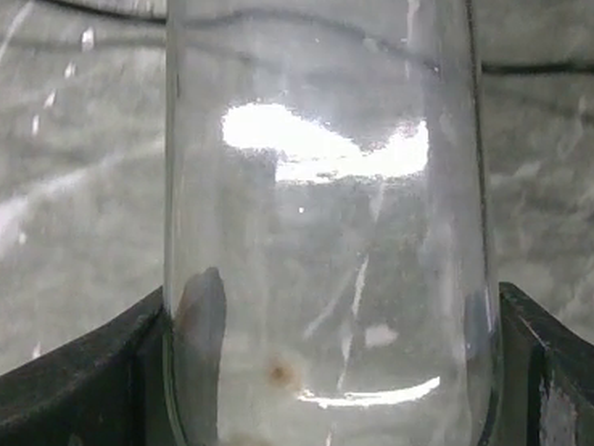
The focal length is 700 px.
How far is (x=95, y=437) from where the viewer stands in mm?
94

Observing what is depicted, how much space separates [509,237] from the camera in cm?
20.5

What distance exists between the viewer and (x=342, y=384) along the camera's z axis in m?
0.117

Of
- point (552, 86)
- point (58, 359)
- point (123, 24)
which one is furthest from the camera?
point (123, 24)

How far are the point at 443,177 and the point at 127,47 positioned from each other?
137 mm

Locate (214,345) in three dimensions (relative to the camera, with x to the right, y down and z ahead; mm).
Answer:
(-14, 21, 122)

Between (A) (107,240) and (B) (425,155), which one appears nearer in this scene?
(B) (425,155)

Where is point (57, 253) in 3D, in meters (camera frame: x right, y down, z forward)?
(-0.072, 0.009, 0.224)

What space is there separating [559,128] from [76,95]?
15.0 centimetres

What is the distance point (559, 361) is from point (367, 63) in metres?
0.061

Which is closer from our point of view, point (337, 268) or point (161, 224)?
point (337, 268)

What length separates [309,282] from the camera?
0.120m

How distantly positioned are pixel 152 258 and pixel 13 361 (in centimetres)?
5.2

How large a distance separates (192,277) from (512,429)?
0.210ft

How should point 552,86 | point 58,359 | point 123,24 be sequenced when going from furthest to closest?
point 123,24, point 552,86, point 58,359

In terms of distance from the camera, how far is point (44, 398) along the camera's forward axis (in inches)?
3.46

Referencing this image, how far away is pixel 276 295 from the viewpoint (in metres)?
0.120

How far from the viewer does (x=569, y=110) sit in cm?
20.4

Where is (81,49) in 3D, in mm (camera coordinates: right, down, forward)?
(-67, -55, 228)

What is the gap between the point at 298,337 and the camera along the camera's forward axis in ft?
0.390

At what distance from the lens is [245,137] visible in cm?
12.5

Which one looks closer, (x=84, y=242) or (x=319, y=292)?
(x=319, y=292)
